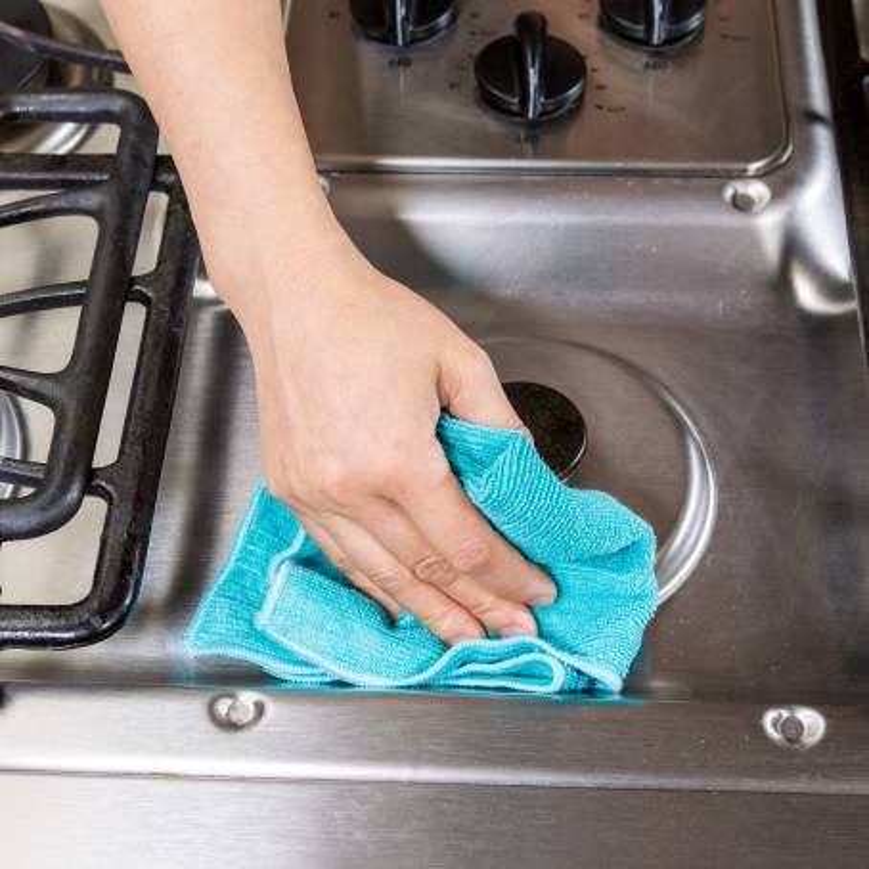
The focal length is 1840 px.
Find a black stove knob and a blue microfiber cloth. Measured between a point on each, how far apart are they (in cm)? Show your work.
Black stove knob: pixel (531, 71), depth ≈ 84.5 cm
Blue microfiber cloth: pixel (404, 653), depth ≈ 72.6 cm
Difference in the image plane ≈ 25.9 cm
Depth difference = 84.5 − 72.6 = 11.9 cm
Total distance = √(difference in the image plane² + depth difference²) = √(25.9² + 11.9²) = 28.5 cm
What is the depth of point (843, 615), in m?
0.755
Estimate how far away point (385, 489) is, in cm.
67.9
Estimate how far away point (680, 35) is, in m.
0.890
